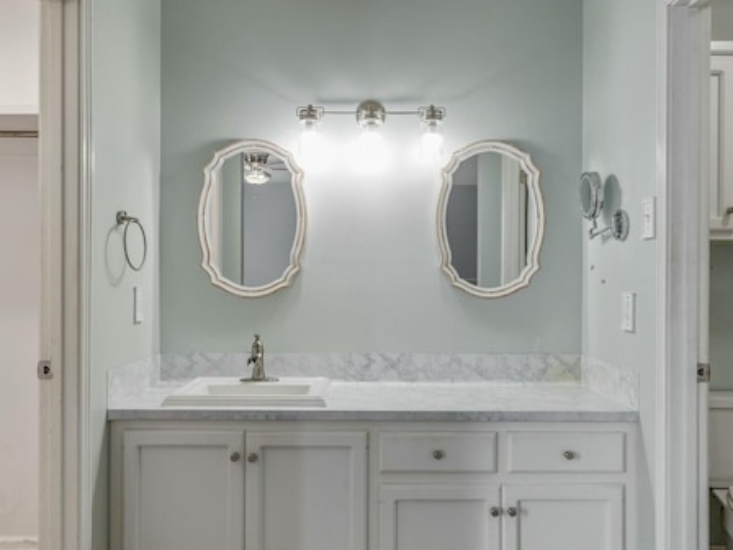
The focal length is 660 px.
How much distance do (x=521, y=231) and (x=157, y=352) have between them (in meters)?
1.69

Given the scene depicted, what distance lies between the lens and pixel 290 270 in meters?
2.88

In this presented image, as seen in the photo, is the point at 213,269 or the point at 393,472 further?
the point at 213,269

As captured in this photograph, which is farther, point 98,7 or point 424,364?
point 424,364

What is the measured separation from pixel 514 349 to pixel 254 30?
1817mm

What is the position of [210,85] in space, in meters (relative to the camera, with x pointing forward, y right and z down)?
(2.90, -0.69, -0.83)

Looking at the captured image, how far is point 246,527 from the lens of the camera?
2282mm

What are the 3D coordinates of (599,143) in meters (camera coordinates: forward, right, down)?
(2.72, 0.96, -0.54)

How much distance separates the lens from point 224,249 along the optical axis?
2.90 meters

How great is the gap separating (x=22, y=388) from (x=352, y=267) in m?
1.58

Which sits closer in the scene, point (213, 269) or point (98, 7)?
point (98, 7)

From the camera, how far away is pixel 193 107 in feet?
9.52

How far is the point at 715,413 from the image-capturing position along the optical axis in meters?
2.65

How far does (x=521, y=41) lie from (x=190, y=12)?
4.80ft

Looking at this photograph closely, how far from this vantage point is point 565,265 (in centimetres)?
292

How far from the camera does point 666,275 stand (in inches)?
81.2

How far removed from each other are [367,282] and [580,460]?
1157 mm

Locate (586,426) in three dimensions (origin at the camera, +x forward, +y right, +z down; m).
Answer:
(2.30, 0.77, 0.53)

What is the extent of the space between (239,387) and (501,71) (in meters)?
1.78

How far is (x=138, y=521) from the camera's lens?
2287 mm

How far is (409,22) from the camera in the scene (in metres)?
2.92
